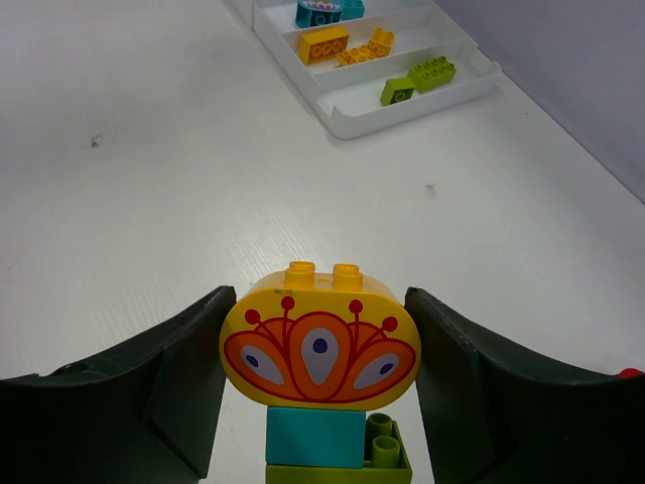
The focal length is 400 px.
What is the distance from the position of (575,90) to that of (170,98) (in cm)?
53.4

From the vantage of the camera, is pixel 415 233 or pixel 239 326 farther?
pixel 415 233

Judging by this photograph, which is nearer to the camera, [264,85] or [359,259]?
[359,259]

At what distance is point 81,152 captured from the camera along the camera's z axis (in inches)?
15.29

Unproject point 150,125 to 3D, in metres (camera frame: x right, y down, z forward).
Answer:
(-0.180, -0.123, 0.421)

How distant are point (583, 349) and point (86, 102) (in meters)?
0.563

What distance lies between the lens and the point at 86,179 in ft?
1.225

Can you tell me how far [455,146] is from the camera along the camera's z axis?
1.594 feet

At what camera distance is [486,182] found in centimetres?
46.4

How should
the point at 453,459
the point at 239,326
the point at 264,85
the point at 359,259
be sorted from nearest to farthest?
the point at 453,459 < the point at 239,326 < the point at 359,259 < the point at 264,85

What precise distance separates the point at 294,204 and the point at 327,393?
29.2 cm

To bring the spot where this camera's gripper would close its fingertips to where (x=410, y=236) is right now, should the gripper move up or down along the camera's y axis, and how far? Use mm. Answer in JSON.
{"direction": "up", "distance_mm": 25}

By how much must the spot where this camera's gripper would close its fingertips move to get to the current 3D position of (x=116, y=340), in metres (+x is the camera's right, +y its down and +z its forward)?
(-0.157, 0.057, 0.157)

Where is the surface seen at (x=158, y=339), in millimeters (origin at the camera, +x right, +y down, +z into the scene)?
(-38, 24, 94)

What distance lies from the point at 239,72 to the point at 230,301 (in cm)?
42.3

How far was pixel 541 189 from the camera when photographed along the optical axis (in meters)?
0.475

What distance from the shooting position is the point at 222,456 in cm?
27.8

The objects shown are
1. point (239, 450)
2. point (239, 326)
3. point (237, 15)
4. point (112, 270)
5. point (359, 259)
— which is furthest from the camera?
point (237, 15)

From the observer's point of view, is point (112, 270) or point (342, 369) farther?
point (112, 270)

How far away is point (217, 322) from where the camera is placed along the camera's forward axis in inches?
4.84

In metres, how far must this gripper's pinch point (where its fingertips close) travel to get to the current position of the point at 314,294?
0.029

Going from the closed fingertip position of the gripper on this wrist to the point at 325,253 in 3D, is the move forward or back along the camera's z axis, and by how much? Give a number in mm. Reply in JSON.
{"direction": "forward", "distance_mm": 228}

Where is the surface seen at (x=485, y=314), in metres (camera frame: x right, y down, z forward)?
(0.157, 0.070, 0.374)

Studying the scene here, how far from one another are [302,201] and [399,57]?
256mm

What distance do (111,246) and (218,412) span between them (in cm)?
27.0

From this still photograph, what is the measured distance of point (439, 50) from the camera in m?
0.546

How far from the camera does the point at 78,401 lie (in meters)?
0.055
